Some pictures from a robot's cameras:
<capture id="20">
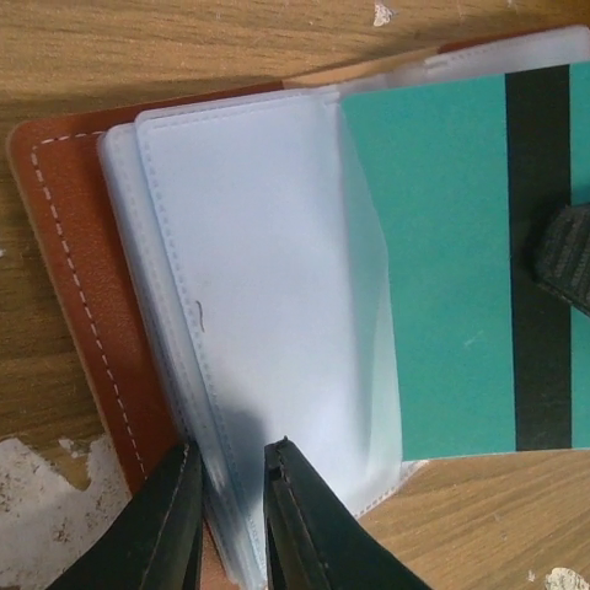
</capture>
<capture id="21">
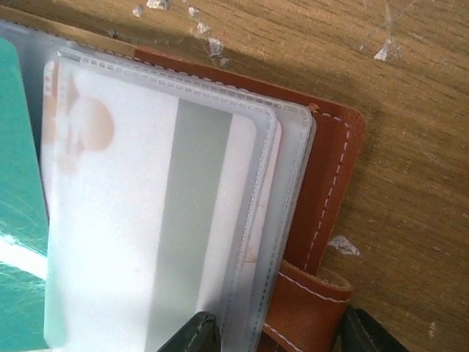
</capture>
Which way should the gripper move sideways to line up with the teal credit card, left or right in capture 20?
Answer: Right.
